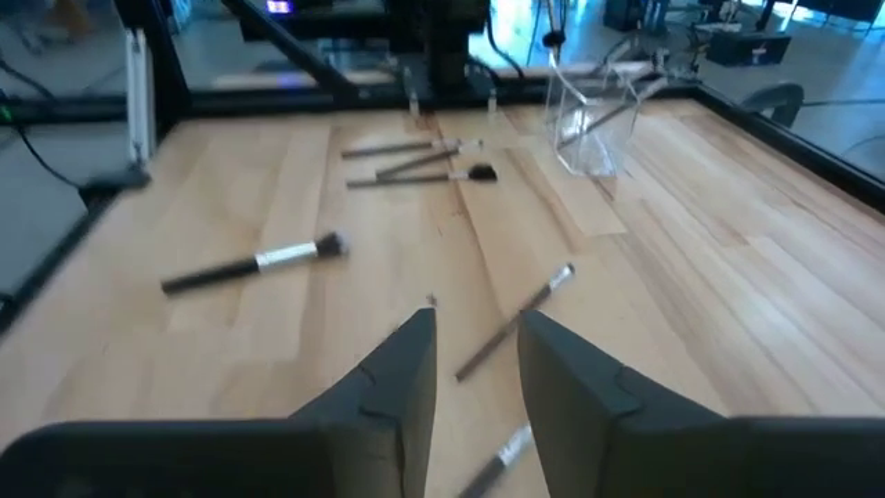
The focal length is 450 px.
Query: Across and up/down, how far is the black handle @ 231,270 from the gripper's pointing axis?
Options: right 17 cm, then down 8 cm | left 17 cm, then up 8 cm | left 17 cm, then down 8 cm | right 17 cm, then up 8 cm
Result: left 17 cm, then down 8 cm
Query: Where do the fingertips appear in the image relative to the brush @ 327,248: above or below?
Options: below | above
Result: below
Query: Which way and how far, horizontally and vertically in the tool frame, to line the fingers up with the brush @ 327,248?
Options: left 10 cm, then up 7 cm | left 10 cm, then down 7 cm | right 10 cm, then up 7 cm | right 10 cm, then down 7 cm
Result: left 10 cm, then down 7 cm
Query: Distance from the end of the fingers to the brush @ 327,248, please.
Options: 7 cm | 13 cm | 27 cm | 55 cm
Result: 27 cm
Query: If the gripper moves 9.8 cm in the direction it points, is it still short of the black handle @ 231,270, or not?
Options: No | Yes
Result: Yes
